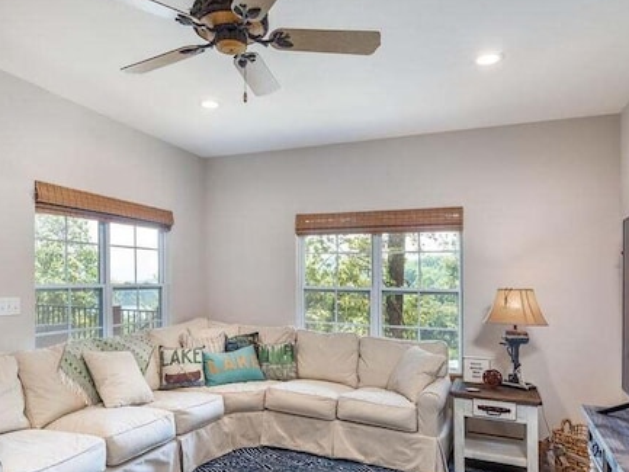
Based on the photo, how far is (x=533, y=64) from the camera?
313cm

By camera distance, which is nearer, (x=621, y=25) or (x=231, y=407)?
(x=621, y=25)

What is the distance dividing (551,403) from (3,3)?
4.47 m

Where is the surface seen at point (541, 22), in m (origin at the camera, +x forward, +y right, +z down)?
(2.59, 1.09, -1.03)

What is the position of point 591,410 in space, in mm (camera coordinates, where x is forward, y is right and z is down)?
(2754, 1414, 896)

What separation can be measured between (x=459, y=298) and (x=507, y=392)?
0.93 meters

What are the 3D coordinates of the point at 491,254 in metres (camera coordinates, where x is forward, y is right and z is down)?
(4.39, 1.46, 0.16)

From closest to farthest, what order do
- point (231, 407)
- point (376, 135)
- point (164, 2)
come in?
point (164, 2)
point (231, 407)
point (376, 135)

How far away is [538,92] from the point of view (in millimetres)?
3612

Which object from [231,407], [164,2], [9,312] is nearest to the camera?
[164,2]

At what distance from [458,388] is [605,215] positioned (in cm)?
174

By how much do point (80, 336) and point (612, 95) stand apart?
13.8 feet

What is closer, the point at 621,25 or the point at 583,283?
the point at 621,25

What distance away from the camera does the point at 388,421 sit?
3.64 m

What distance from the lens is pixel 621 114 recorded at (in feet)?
13.4

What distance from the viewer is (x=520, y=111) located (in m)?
4.03

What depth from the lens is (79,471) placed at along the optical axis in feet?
8.10

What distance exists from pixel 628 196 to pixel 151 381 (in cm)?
374

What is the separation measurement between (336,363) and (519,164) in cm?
223

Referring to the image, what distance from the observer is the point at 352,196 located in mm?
4854

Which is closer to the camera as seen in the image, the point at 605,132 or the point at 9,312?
the point at 9,312

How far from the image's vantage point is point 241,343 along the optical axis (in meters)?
4.47

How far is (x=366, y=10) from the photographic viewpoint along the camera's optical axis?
7.93 feet
